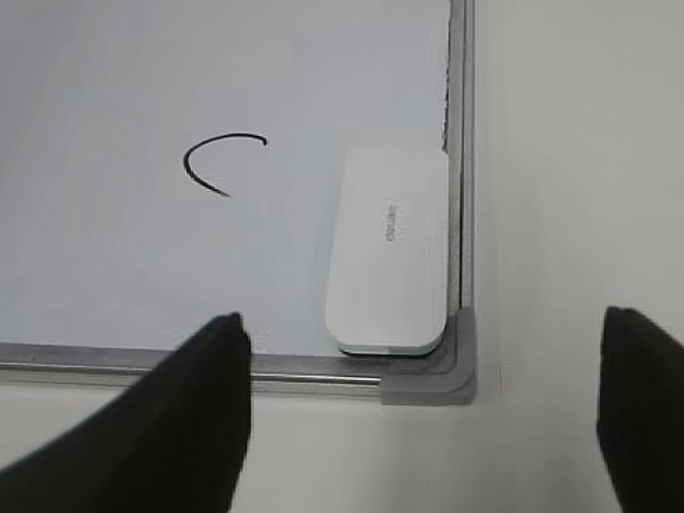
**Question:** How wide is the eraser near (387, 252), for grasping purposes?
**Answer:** 6.6 centimetres

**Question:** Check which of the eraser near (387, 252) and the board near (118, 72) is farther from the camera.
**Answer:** the board

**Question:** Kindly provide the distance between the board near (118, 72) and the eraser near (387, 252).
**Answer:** 25.9 centimetres

